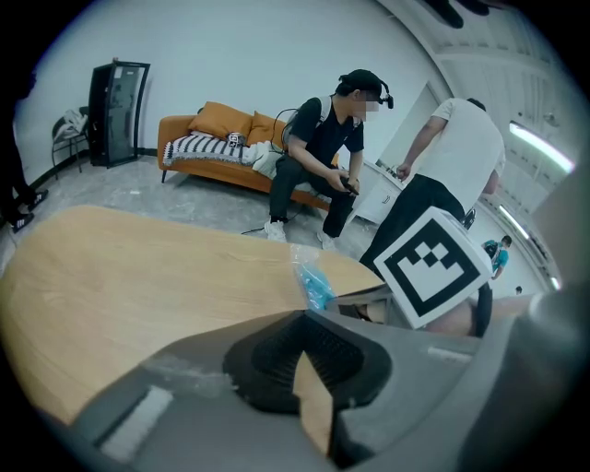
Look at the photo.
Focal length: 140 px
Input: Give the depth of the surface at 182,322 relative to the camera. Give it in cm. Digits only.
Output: 12.8
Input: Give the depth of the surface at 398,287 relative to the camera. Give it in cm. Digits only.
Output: 9.4
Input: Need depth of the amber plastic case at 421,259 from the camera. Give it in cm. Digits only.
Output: Amber plastic case not visible
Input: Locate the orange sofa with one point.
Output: 221,171
